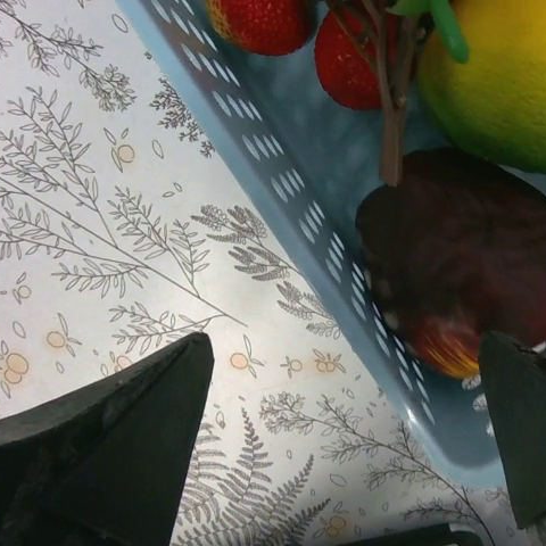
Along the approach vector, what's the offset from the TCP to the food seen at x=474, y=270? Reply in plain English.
To be level with the food seen at x=474, y=270, the gripper must still advance 2.2 cm.
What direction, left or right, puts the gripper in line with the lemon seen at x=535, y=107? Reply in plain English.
In this image, the lemon seen at x=535, y=107 sits on the gripper's right.
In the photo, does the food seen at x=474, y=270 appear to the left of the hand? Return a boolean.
false
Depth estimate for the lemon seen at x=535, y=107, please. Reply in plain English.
The distance between the lens and the lemon seen at x=535, y=107 is 14.3 cm.
